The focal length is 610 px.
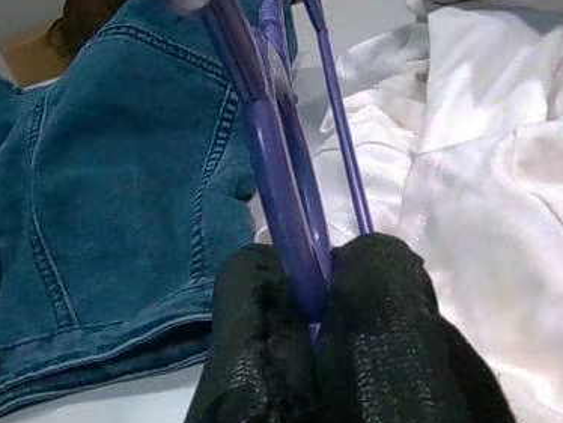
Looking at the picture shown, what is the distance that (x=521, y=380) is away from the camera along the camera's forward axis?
0.161 metres

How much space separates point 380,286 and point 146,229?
10.01 inches

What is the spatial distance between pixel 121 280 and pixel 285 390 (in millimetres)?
241

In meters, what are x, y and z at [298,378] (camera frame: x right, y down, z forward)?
(0.002, 0.018, 0.065)

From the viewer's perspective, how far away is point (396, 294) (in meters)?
0.071

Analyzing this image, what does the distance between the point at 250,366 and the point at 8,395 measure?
0.228 metres

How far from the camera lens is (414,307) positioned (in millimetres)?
69

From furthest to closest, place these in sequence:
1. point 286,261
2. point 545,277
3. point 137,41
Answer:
1. point 137,41
2. point 545,277
3. point 286,261

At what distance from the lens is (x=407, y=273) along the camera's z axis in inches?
2.99

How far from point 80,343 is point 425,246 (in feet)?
0.505

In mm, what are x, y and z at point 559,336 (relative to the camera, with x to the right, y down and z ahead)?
(73, 33, 160)

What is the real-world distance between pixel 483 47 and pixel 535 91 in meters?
0.043

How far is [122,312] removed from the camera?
10.81 inches

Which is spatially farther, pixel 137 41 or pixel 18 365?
pixel 137 41

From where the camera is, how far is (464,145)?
22.2cm

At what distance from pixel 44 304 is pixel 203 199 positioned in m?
0.094

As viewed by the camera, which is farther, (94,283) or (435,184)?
(94,283)

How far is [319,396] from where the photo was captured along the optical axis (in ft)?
0.213

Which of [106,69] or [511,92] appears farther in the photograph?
[106,69]

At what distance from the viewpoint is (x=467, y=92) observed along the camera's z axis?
0.270 metres

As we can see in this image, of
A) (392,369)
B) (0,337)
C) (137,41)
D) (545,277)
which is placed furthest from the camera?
(137,41)

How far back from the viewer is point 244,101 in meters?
0.086

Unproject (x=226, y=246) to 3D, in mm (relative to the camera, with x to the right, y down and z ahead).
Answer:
(-27, 17, 290)
